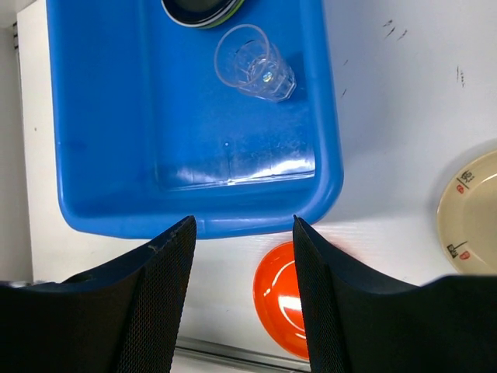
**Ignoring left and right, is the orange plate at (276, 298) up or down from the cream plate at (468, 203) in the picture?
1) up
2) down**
2)

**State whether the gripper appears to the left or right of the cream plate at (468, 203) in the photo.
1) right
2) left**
2)

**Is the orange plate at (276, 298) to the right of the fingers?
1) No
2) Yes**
2)

